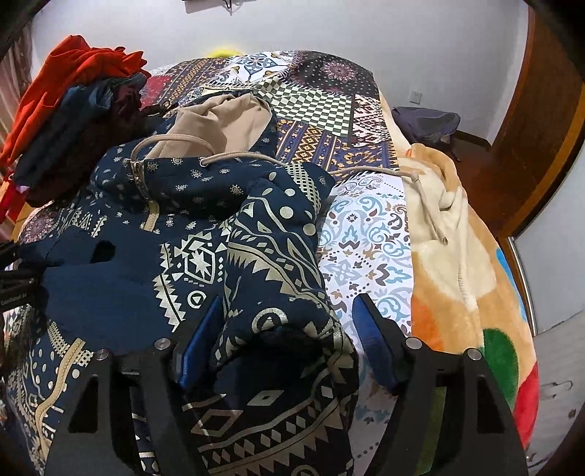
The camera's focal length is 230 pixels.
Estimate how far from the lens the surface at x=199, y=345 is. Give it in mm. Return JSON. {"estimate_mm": 77}
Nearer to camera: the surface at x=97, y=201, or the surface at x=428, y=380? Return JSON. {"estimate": "surface at x=428, y=380"}
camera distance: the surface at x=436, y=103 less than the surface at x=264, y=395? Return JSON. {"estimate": false}
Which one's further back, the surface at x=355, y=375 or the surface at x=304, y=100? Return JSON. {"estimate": "surface at x=304, y=100"}
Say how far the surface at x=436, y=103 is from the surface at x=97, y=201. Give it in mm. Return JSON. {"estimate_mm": 1873}
